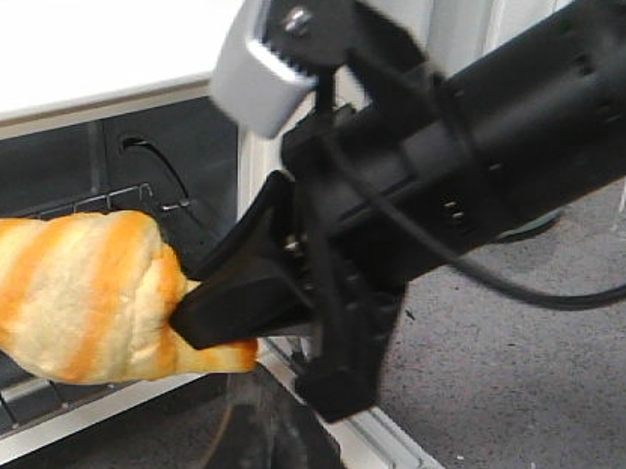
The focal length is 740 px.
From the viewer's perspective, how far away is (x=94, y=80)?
32.5cm

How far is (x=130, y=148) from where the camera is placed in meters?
0.515

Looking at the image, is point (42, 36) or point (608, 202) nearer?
point (42, 36)

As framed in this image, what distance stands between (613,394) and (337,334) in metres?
0.316

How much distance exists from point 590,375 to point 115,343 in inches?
13.15

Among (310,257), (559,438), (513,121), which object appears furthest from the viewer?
(559,438)

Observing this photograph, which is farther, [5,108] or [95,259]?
[5,108]

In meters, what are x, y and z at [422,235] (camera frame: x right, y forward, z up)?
(0.033, 0.228, 0.000)

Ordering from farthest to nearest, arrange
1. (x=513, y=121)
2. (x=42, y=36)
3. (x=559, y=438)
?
(x=559, y=438) > (x=42, y=36) > (x=513, y=121)

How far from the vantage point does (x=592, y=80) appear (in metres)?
0.206

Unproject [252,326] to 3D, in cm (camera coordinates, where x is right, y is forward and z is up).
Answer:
(-2.2, 27.1, -3.4)

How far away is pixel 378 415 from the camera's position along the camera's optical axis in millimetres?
393

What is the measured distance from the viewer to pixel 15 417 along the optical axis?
0.369 metres

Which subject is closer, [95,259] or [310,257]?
[310,257]

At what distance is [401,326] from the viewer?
514 mm

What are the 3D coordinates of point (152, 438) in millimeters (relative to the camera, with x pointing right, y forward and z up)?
(-91, 415, -116)

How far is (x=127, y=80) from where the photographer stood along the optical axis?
327 millimetres

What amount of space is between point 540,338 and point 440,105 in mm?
327

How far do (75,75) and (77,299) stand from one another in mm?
115

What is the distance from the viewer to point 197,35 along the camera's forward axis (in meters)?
0.384

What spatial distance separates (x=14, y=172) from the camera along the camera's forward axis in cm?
48.3

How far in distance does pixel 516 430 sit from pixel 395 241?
251 millimetres

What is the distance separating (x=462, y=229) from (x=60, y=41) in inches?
9.47
